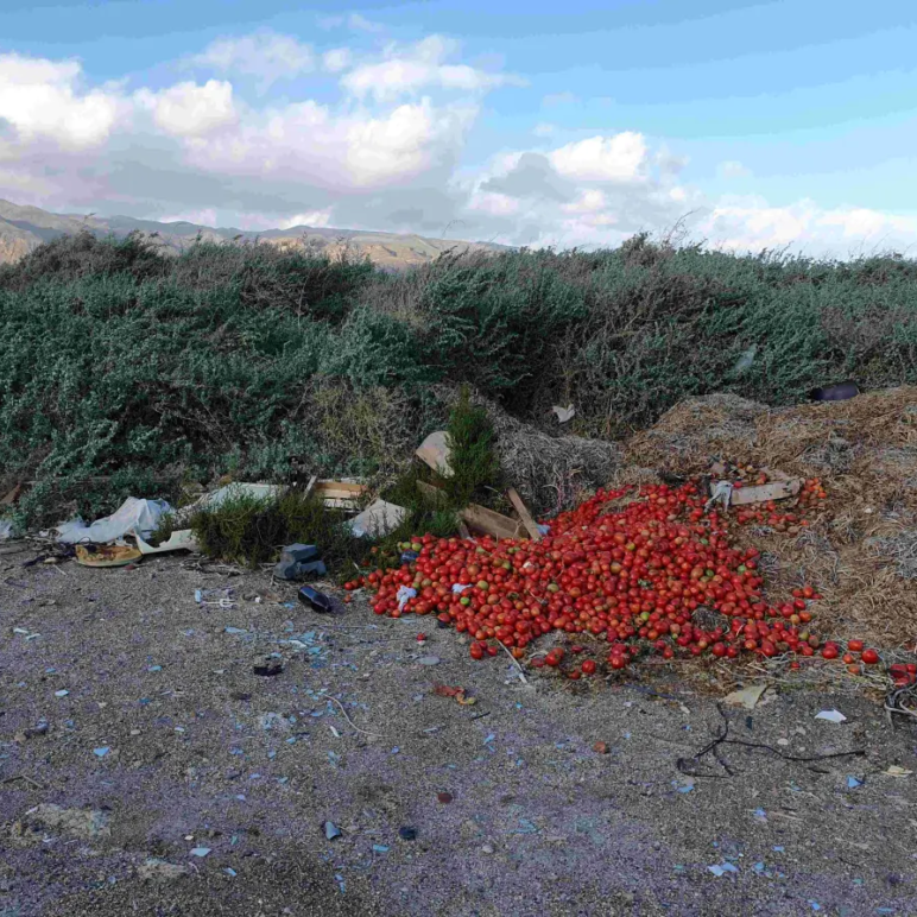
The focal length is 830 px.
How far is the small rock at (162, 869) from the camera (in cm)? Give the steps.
Endpoints: (137, 869), (187, 872)
Real size ≈ 15.5 cm
Size in the image = √((187 - 137)² + (872 - 869)²) = 50 px
Distance from the camera = focal length · real size / size in the image = 830 · 15.5 / 50 = 257.3 cm
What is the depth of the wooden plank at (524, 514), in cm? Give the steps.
Endpoints: (508, 487), (538, 540)
Real size ≈ 43.0 cm
Size in the image = √((538 - 508)² + (540 - 487)²) = 61 px
Distance from the camera = focal length · real size / size in the image = 830 · 43.0 / 61 = 585.1 cm
